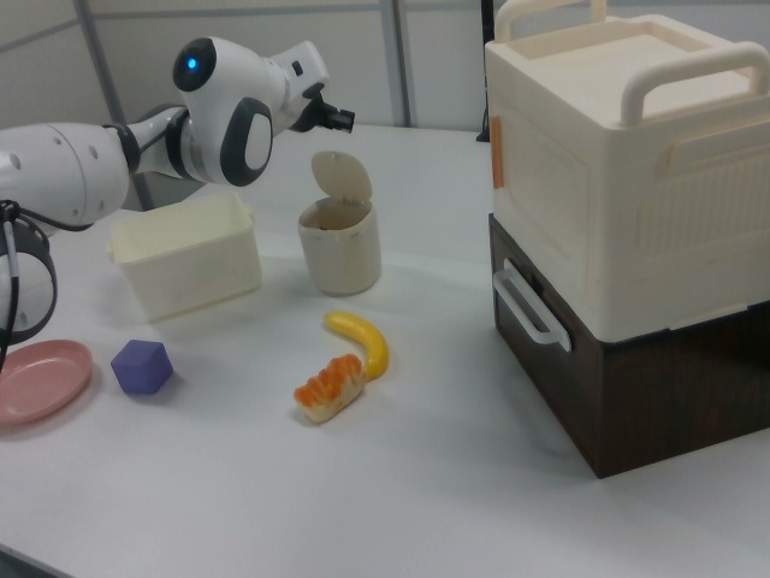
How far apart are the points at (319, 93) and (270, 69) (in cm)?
11.8
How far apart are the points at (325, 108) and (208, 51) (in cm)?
23.2
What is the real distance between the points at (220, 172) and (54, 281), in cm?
31.9
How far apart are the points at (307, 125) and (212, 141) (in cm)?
19.6
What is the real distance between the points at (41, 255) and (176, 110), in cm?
39.2
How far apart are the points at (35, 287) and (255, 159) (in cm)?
38.1
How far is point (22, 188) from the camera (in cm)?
68.3
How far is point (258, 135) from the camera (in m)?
0.939
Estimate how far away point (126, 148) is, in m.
0.916
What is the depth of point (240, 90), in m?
0.918
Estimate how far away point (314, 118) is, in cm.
107.2
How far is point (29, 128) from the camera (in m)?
0.727
